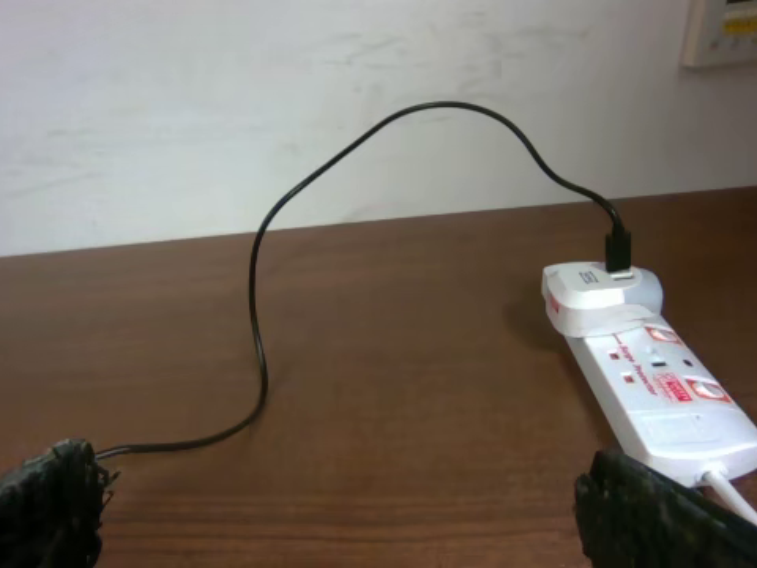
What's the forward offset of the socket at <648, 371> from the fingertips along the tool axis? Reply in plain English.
About 19.4 centimeters.
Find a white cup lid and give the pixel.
I can't tell, because I don't see any white cup lid.
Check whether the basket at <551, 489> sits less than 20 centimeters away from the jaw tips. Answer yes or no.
I don't see any basket in this image.
